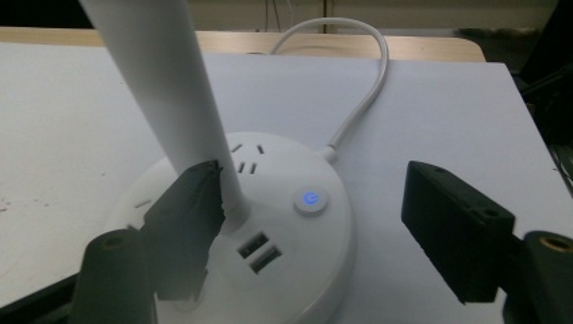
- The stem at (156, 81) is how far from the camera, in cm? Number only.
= 7.8
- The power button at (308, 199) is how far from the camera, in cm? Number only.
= 13.1
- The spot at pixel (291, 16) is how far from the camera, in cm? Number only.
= 125.6
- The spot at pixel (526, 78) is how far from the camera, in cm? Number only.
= 115.3
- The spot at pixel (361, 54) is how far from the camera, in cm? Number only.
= 32.0
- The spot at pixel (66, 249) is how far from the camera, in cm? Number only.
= 16.2
